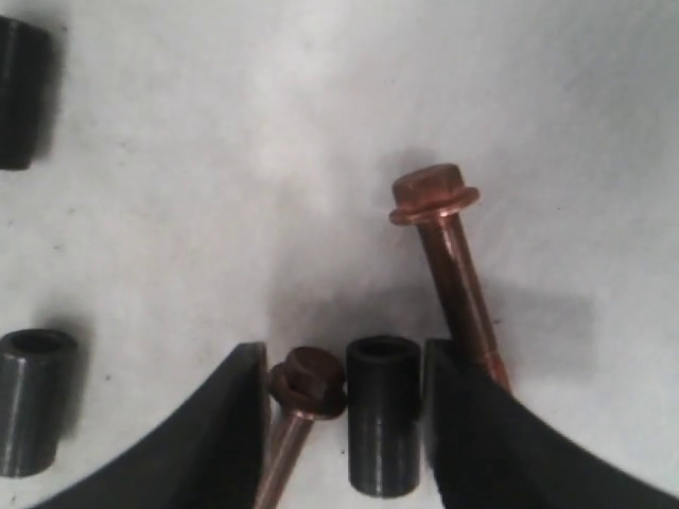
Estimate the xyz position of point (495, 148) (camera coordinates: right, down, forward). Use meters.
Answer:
(0.038, -0.020, 0.128)

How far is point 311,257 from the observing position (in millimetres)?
136

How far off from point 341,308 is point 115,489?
0.079 metres

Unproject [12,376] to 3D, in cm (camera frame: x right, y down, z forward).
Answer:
(-7.9, 3.5, 12.7)

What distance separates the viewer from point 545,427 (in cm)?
8.1

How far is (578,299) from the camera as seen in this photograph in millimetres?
132

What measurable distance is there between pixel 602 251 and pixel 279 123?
86mm

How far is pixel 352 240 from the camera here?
0.135 metres

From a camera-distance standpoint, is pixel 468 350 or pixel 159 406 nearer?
pixel 468 350

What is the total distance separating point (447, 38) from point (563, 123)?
0.112 feet

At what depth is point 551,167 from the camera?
127 millimetres

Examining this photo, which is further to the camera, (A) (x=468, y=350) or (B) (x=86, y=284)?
(B) (x=86, y=284)

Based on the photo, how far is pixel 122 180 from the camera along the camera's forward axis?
13.8 cm

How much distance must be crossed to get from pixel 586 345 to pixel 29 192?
15.0cm

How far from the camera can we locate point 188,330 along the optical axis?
0.143 m

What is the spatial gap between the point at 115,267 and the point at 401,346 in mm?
79

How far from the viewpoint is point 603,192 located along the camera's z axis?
0.417 ft

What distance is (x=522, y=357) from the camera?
0.445ft

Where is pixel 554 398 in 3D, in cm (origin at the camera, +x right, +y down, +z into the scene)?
(5.5, 4.3, 13.7)

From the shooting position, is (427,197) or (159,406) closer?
(427,197)

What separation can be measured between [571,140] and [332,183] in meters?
0.058
